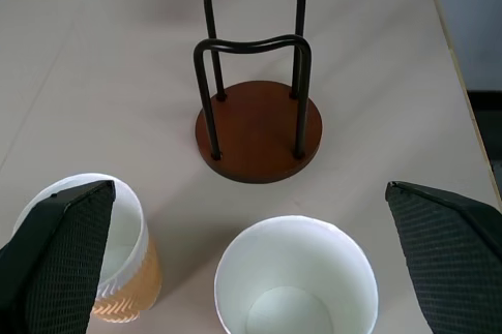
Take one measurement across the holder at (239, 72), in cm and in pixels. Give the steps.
True span ≈ 6.8 cm
Endpoints: (196, 74), (310, 71)
Span in the image = √((310 − 196)² + (74 − 71)²) = 114 px
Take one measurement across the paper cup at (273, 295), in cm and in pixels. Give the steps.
True span ≈ 7.5 cm
Endpoints: (215, 295), (377, 295)
Span in the image = 377 − 215 = 162 px
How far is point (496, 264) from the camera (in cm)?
6.6
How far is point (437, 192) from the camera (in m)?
0.09
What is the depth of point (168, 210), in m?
0.32
